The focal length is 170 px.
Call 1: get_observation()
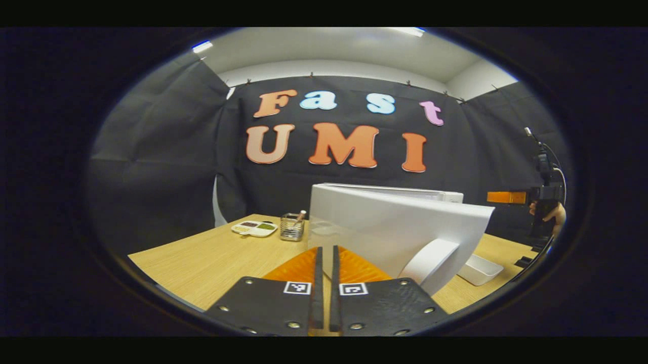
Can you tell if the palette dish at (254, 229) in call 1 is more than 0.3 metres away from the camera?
Yes.
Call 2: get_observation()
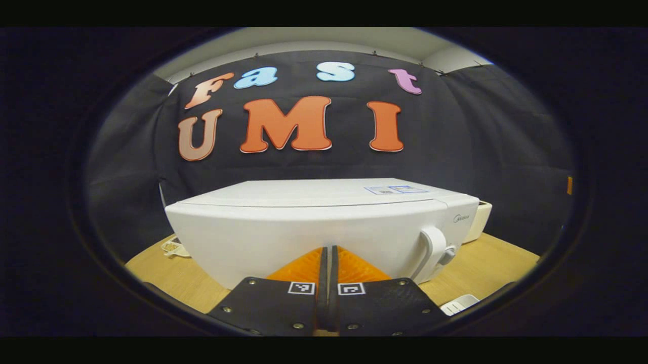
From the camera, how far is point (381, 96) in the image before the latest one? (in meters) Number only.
0.830
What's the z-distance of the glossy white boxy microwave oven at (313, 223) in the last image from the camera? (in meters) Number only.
0.141
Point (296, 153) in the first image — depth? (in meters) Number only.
0.878
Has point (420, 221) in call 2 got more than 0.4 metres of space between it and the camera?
No.
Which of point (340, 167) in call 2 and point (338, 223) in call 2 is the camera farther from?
point (340, 167) in call 2
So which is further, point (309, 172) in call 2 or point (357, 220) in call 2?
point (309, 172) in call 2
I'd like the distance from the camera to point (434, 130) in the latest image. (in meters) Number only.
0.585
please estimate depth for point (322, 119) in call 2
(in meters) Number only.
0.578
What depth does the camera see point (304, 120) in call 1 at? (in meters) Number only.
0.884
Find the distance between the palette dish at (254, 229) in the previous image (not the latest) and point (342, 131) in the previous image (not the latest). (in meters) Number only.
0.713
